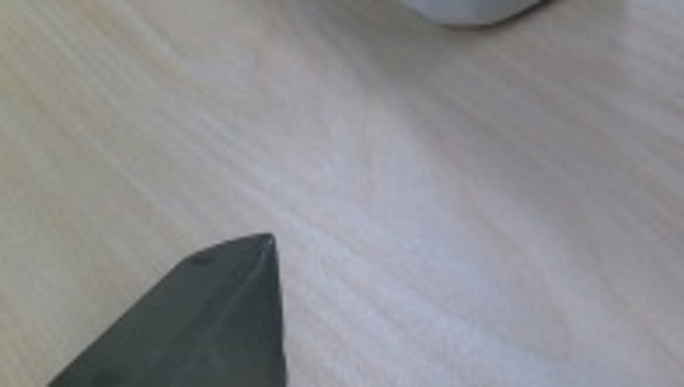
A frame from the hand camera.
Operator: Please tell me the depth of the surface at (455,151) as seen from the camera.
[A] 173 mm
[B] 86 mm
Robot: [A] 173 mm
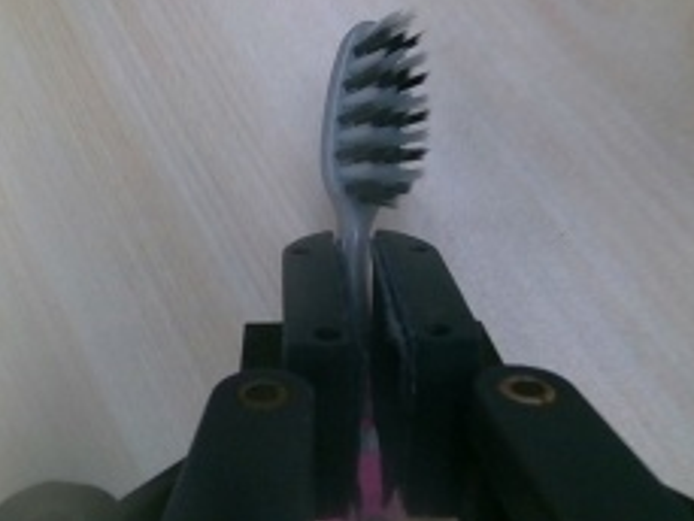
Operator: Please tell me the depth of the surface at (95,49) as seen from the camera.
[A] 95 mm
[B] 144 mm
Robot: [B] 144 mm
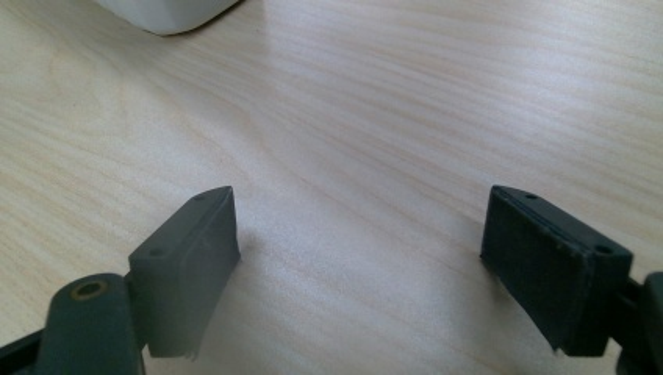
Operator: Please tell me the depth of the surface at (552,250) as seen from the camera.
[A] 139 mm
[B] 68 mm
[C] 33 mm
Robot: [B] 68 mm
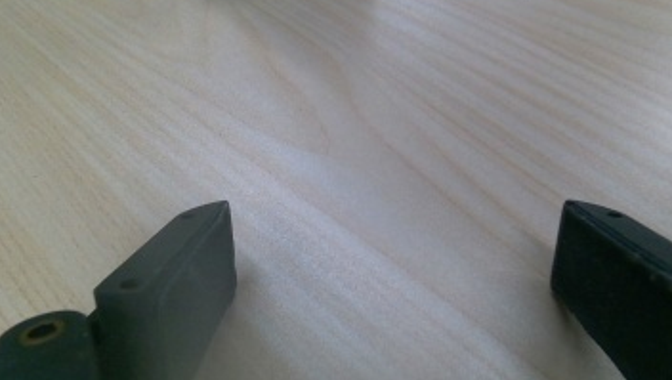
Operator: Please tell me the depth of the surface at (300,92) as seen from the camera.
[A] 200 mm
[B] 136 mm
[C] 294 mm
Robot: [B] 136 mm
